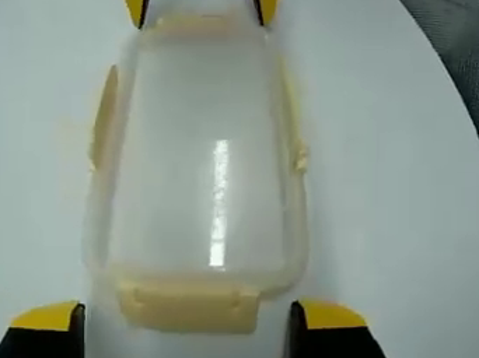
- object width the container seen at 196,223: 11.5 centimeters.
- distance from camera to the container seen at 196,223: 14.3 centimeters.
